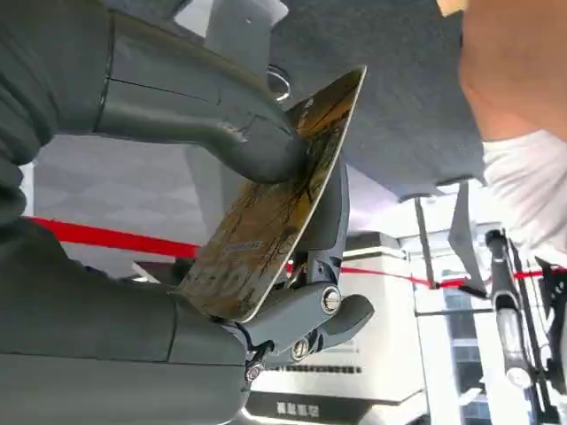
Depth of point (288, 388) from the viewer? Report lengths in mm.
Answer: 4085 mm.
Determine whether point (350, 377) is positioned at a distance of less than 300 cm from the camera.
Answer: No.
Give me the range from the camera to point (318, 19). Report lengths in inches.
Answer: 53.2 in.
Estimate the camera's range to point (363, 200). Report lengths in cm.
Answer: 324.1 cm.
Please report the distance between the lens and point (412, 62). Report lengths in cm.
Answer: 158.5 cm.
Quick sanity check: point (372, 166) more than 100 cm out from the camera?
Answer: Yes.
